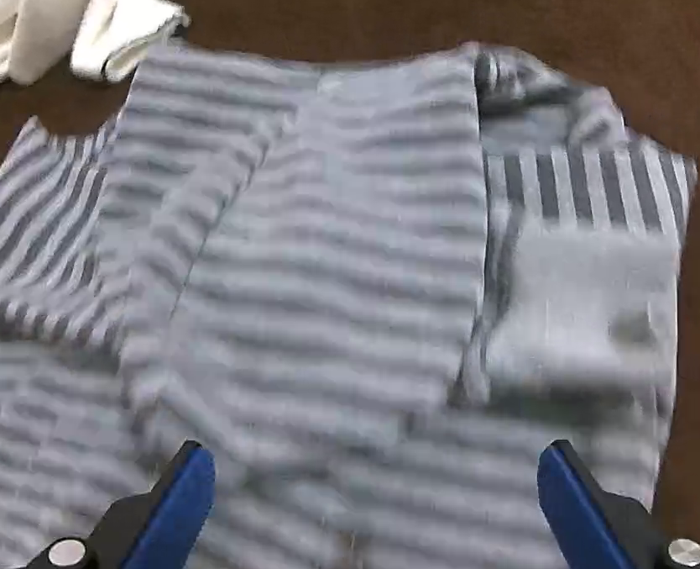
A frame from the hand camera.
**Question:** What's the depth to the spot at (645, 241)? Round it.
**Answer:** 9 in

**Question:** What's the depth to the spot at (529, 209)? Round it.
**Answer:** 10 in

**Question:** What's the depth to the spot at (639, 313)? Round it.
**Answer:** 8 in

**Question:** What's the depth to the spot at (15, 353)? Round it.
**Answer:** 11 in

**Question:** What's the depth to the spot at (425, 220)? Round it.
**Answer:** 9 in

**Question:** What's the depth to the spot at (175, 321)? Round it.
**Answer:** 9 in

